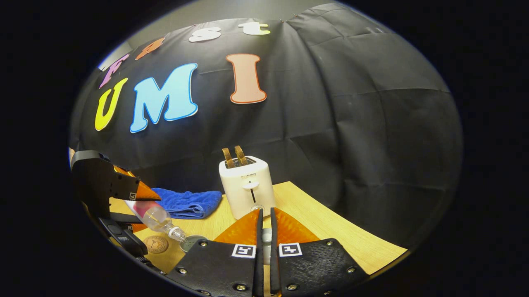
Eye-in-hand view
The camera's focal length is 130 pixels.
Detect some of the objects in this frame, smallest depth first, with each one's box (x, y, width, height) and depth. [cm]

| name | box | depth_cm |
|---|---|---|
| white toaster | [219, 156, 57, 63] | 28.2 |
| blue towel | [152, 188, 70, 31] | 33.5 |

